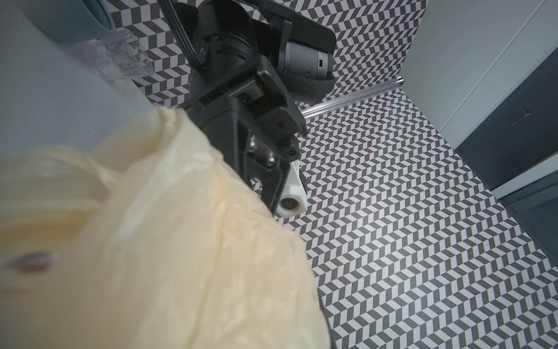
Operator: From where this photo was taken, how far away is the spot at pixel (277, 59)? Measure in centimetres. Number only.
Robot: 16.7
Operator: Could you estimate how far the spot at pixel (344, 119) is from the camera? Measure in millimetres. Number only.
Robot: 832
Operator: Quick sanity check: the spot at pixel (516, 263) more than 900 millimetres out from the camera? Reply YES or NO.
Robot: NO
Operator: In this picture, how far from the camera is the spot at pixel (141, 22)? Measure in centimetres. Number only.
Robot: 44.7
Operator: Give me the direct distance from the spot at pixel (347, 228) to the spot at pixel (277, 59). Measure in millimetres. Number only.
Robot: 549
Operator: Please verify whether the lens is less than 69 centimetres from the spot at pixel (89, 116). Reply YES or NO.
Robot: YES
